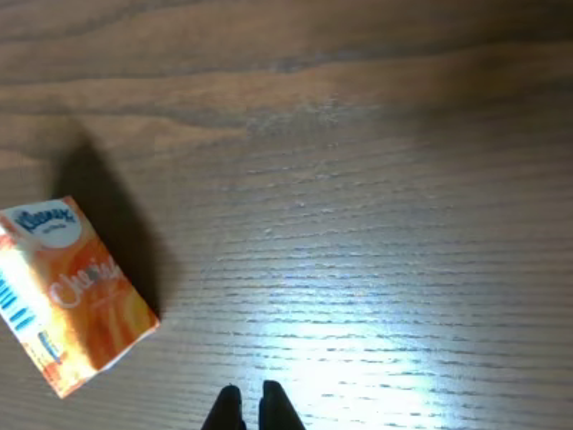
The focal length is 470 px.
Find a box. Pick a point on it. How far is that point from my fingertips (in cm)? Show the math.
Where the fingertips would meet: pixel (241, 425), depth ~ 9.5 cm
Box: pixel (76, 313), depth ~ 17.5 cm
Forward = object depth - fingertip depth = 17.5 - 9.5 = 8.0 cm
Right of the fingertips ~ -6.2 cm
Down from the fingertips ~ -1.3 cm
Total distance = sqrt(forward**2 + right**2 + down**2) = sqrt(8.0**2 + (-6.2)**2 + (-1.3)**2) = 10.2 cm
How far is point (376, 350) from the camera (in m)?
0.177
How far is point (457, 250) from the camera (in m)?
0.158
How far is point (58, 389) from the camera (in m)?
0.173
